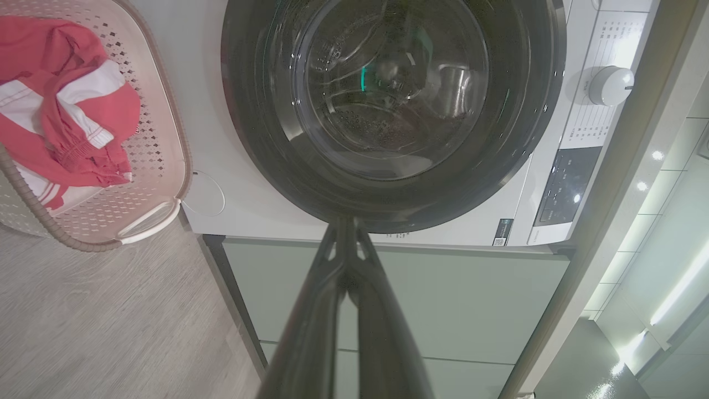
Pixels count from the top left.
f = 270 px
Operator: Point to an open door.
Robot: I don't see an open door.
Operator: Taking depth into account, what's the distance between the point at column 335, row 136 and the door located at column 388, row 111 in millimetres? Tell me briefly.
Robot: ~108mm
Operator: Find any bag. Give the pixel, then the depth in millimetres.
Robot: I can't tell, because I don't see any bag.
